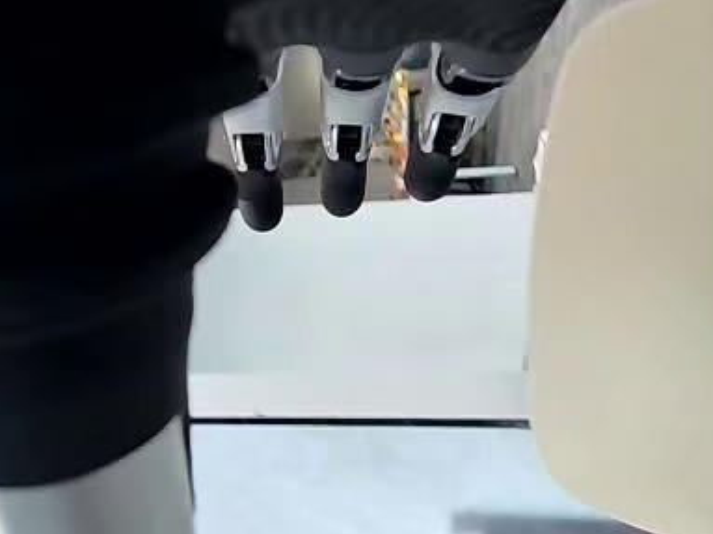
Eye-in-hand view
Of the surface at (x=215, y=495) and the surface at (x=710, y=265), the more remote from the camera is the surface at (x=215, y=495).
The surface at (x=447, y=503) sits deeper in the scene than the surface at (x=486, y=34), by 0.527 metres.
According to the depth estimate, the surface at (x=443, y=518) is 0.630 metres from the camera.
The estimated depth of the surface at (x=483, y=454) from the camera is 0.594 metres.
